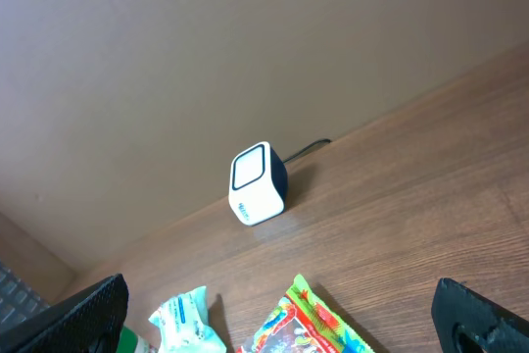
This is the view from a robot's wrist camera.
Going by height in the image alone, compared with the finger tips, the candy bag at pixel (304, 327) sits lower.
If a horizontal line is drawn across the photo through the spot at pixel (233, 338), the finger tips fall above it.
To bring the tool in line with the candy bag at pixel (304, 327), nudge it right.
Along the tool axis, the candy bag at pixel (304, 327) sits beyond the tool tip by 12.5 centimeters.
